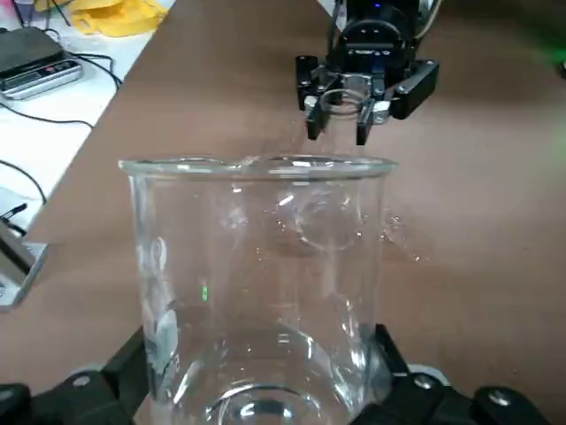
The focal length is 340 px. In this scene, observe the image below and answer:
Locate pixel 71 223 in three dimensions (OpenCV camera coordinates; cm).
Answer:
(-27.6, 0.8, 44.0)

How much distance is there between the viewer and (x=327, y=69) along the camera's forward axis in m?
0.358

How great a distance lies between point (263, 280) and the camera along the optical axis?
19.7 centimetres

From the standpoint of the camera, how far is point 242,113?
613 millimetres

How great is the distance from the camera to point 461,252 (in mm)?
435

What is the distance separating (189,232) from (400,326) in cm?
28.2

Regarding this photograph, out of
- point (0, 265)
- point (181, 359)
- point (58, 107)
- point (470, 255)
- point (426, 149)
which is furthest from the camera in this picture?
point (58, 107)

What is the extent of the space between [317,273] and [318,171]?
0.237 feet

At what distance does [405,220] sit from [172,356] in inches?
14.95

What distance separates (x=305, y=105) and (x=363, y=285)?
0.643 ft

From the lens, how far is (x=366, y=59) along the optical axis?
0.341 meters

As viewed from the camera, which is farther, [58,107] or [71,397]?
[58,107]

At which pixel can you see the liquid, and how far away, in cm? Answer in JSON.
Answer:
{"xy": [266, 382], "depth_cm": 16.3}

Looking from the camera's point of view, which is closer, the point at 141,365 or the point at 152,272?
the point at 141,365

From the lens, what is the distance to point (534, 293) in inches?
15.80

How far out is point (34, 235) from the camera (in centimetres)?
42.5

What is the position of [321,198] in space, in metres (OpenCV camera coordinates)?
(0.024, -0.012, 0.224)

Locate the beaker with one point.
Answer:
(257,266)

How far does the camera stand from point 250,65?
729 mm
